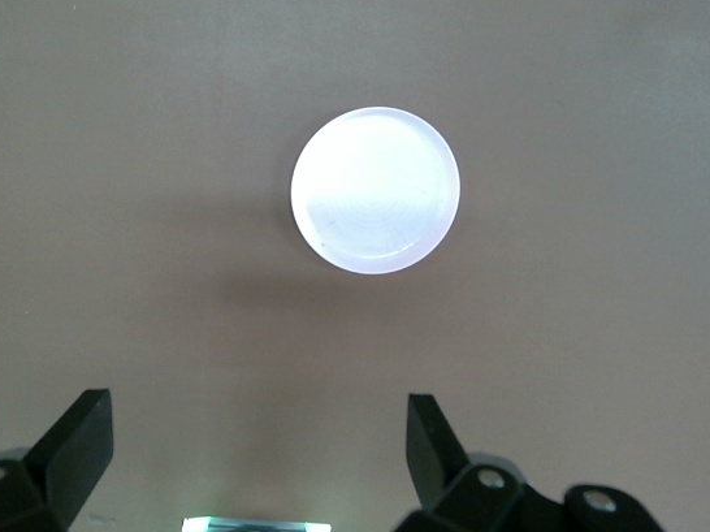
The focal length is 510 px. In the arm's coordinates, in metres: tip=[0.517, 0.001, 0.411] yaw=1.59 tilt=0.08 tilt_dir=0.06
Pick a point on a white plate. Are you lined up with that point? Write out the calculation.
White plate: at (376, 187)
Where the gripper would land: (282, 204)
Error right in the picture: about 0.106 m
Error up in the picture: about 0.018 m
Picture right, in the arm's axes = (cos(yaw), sin(yaw)) = (cos(1.59), sin(1.59)) = (-0.019, 1.000)
Picture up, in the arm's axes = (-sin(yaw), cos(yaw)) = (-1.000, -0.019)
Move = error right * picture right + error up * picture up = 0.106 * (-0.019, 1.000) + 0.018 * (-1.000, -0.019) = (-0.020, 0.106) m
Goal = tip + move = (0.517, 0.001) + (-0.020, 0.106) = (0.497, 0.107) m
Distance to move = sqrt((-0.020)^2 + 0.106^2) = 0.108 m
Lined up (within 0.02 m)? 0.108 >= 0.02, so no
